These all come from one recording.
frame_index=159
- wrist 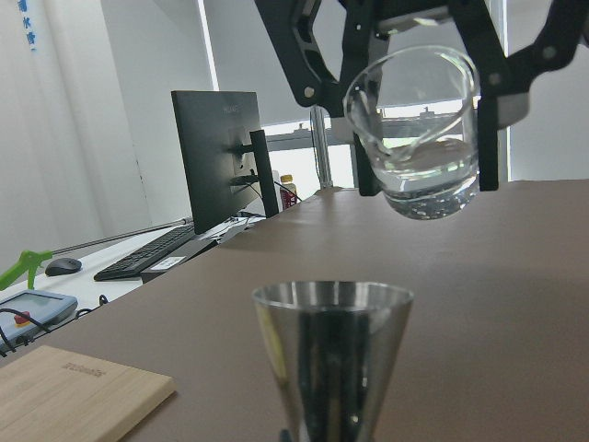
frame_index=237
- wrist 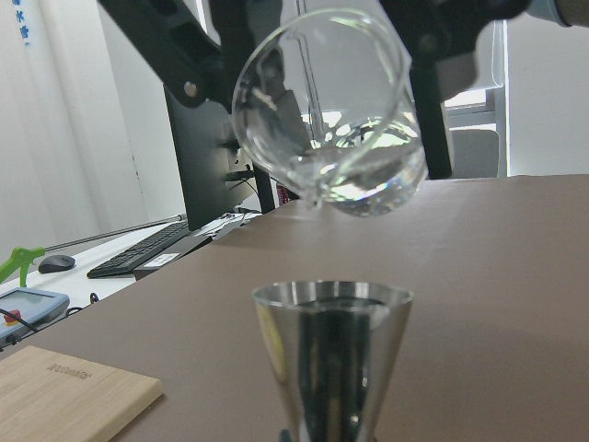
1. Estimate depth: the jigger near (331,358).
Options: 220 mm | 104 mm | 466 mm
104 mm
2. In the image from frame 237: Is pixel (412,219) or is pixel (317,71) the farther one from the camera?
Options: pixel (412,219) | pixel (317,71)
pixel (412,219)
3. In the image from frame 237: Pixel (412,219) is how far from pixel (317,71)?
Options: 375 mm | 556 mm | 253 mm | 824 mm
824 mm
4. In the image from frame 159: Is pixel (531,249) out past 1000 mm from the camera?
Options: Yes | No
No
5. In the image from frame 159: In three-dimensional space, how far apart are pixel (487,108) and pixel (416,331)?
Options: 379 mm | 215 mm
379 mm
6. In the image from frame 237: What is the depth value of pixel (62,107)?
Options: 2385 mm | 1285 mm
2385 mm
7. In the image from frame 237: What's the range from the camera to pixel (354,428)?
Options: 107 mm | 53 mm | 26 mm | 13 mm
107 mm
